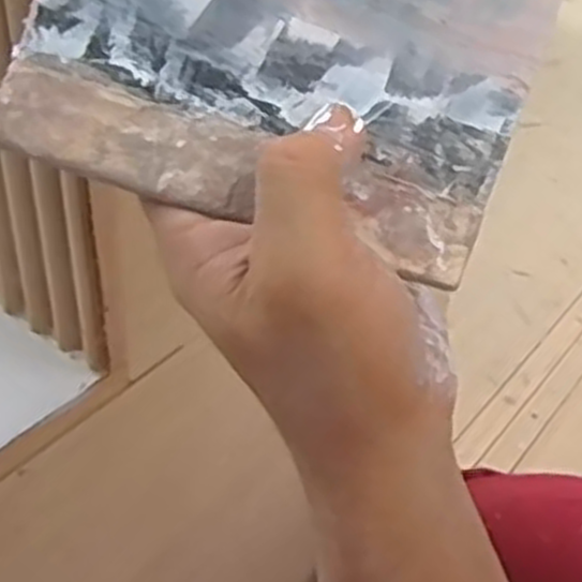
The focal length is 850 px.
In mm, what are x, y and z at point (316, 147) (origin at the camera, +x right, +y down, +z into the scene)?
(6, -35, 206)

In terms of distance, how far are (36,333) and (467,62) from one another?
27.3cm

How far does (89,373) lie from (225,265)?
0.21 metres

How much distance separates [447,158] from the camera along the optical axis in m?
0.23

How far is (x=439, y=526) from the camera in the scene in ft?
0.78

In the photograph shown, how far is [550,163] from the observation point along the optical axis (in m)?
1.33

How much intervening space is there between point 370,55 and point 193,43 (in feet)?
0.16

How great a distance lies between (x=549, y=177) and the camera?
51.14 inches

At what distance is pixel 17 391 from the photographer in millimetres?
403

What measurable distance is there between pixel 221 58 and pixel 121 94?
2.8cm

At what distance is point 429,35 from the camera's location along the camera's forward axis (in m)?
0.23

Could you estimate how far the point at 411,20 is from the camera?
0.748ft

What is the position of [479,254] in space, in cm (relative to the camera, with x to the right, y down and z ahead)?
(25.0, -4.8, 110.7)

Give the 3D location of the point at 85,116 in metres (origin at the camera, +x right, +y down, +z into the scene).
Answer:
(-0.054, -0.047, 0.231)

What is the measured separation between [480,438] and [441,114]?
29.13 inches

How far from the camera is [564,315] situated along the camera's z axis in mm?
1061

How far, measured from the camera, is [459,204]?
226 mm
